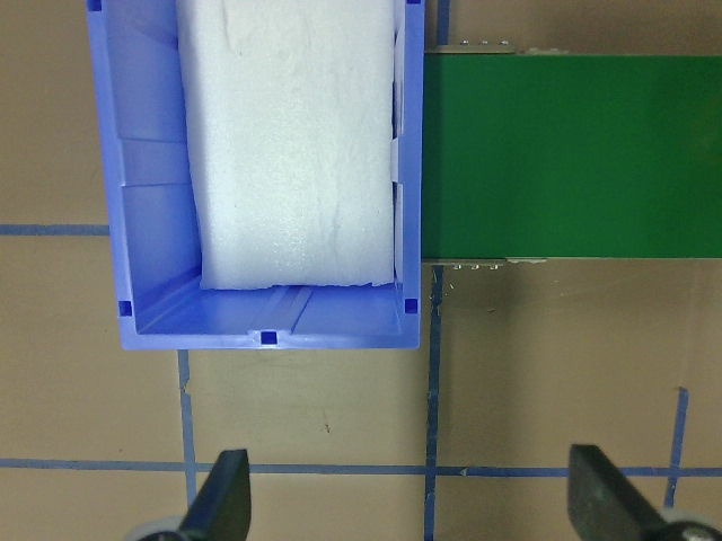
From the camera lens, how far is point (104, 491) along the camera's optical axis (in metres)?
0.523

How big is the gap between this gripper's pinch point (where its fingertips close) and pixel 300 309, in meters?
0.236

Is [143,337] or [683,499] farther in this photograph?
[683,499]

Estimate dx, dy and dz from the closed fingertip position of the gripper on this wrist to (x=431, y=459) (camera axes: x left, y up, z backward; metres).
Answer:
(-0.052, -0.128, -0.351)

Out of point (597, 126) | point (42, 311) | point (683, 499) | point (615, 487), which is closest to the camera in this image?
point (615, 487)

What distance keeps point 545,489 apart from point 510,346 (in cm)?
15.6

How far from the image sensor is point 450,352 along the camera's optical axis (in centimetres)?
48.9

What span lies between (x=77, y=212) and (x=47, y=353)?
14.0 centimetres

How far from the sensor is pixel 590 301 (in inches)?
18.80

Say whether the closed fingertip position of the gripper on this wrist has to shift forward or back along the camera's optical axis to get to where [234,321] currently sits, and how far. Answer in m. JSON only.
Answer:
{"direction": "forward", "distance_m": 0.208}

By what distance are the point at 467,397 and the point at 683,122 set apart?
0.954 feet

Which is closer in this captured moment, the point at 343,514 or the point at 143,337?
the point at 143,337

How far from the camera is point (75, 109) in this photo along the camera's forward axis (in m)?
0.447

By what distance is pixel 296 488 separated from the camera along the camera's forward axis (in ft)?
1.704

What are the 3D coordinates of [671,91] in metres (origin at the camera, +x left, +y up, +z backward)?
(-0.218, 0.127, -0.371)

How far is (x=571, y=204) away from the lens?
1.267 ft

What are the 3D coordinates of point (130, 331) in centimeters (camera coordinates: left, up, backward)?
(15.4, -4.1, -34.0)

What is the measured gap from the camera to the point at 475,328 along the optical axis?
484 millimetres

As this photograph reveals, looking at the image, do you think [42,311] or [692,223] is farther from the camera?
[42,311]

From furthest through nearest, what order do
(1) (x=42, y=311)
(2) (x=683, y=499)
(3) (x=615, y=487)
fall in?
(2) (x=683, y=499) → (1) (x=42, y=311) → (3) (x=615, y=487)

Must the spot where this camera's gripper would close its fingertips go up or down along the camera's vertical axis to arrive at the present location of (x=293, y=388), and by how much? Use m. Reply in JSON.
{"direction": "down", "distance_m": 0.055}

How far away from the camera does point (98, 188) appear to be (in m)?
0.461

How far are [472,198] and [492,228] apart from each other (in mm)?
27

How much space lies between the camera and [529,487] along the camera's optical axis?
517mm

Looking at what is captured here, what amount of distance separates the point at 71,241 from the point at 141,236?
0.165 metres

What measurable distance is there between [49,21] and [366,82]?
0.898 feet

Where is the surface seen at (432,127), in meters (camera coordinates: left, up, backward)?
(-0.048, 0.103, -0.378)
